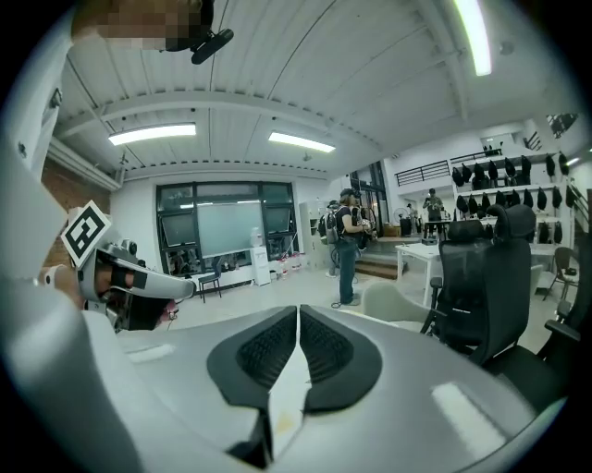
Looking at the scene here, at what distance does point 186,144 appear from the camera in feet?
5.989

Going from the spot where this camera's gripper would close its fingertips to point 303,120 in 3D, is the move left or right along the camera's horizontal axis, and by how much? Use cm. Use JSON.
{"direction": "right", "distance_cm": 11.3}

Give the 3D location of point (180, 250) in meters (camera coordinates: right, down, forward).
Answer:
(-2.732, 0.328, 2.752)

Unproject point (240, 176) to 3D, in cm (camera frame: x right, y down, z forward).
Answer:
(-139.2, -150.9, 321.8)

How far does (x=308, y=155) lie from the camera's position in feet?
8.141

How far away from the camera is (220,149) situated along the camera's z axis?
2266 millimetres

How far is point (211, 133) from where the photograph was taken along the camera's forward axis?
1.765 metres

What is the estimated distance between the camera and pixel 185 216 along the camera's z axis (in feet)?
9.080

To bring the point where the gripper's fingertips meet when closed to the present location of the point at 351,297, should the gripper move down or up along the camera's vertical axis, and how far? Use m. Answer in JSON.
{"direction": "down", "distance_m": 0.833}

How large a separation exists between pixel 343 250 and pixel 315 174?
309.5cm

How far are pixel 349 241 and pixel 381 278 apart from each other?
1.424m

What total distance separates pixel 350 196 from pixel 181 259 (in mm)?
3766

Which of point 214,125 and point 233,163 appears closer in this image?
point 214,125

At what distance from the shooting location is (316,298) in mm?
2187

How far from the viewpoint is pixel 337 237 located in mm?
1838

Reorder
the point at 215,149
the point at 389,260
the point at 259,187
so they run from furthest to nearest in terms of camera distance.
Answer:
the point at 259,187
the point at 389,260
the point at 215,149

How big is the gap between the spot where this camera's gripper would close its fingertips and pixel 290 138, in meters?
2.276

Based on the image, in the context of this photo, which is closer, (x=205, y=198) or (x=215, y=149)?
(x=215, y=149)

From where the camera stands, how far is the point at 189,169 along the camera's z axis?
2461 mm

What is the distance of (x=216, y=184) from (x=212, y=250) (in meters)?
1.654

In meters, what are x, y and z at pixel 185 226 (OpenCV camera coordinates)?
(-2.602, -0.239, 2.778)

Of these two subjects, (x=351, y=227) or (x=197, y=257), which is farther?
(x=197, y=257)

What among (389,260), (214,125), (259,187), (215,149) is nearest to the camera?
(214,125)

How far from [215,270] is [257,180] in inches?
98.42

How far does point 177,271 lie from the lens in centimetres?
271.2

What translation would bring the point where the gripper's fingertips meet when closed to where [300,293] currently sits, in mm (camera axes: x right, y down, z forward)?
(73, 978, 2345)

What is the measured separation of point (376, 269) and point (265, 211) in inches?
121.63
